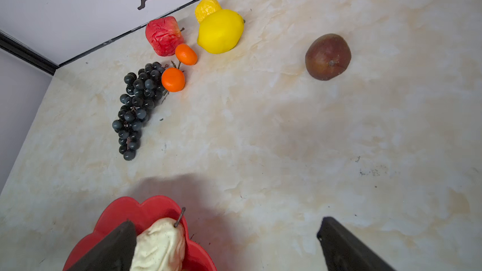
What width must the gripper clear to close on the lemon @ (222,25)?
About 7.0cm.

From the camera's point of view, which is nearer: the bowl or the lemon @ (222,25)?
The bowl.

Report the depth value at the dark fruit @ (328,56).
About 22.8cm.

